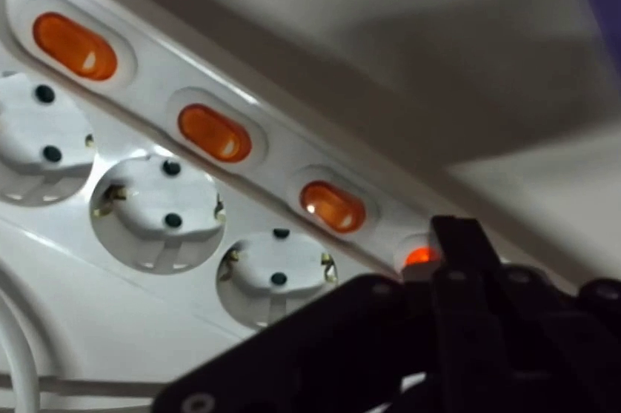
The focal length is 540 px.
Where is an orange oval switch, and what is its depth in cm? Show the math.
Pixel: (78, 48)
Endpoints: (64, 65), (85, 27)
Span in pixels = sqrt((85 - 64)^2 + (65 - 27)^2) = 43 px
Actual span: about 1.2 cm
Distance = focal length * actual span / span in pixels = 540 * 1.2 / 43 = 15.1 cm
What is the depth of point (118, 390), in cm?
23.3
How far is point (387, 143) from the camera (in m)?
0.20
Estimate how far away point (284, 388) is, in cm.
9.1
